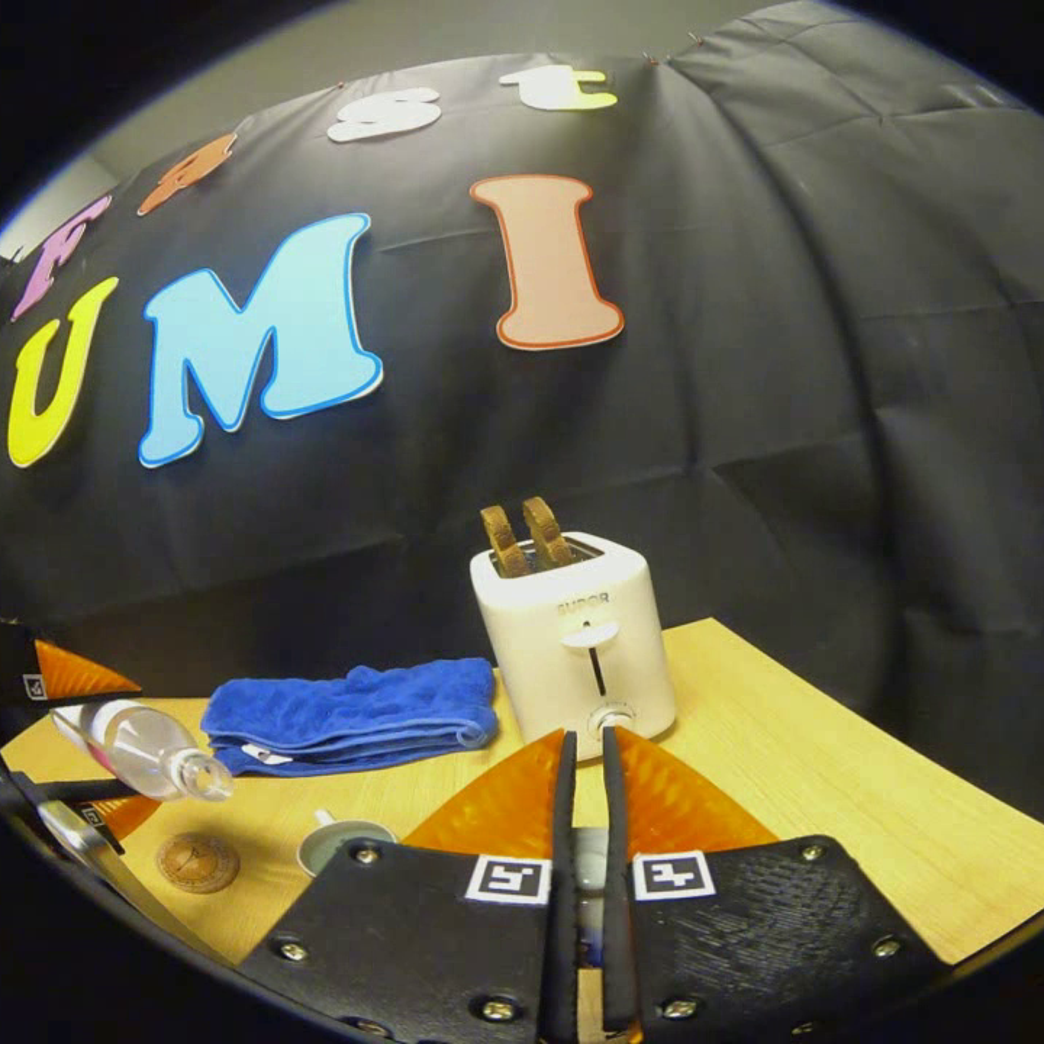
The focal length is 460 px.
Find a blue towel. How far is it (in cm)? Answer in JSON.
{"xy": [379, 719], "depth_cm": 36.1}
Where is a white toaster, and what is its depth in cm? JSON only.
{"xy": [572, 618], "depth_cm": 29.1}
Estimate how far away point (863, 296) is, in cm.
38.2
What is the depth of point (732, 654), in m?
0.453
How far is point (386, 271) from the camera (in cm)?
42.8
